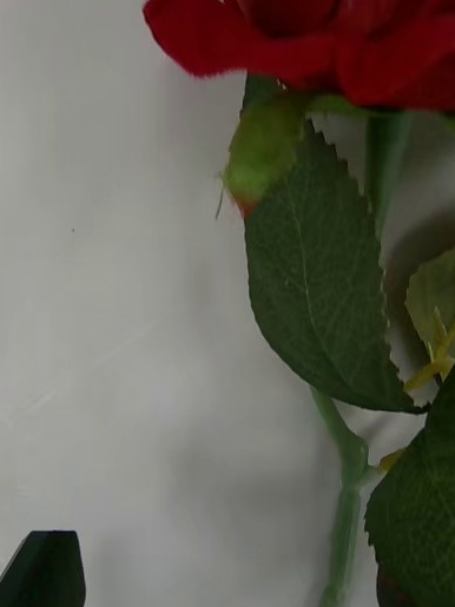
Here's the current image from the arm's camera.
What's the distance from my viewpoint to the spot at [236, 251]? 0.114 meters
Say the depth of the spot at [272, 586]. 0.124 meters
Depth estimate for the spot at [228, 572], please. 0.126 meters
Depth to the spot at [424, 154], please. 0.105 meters
Is the separation between the spot at [424, 167] and the camera under 0.19 meters? Reply YES or NO. YES
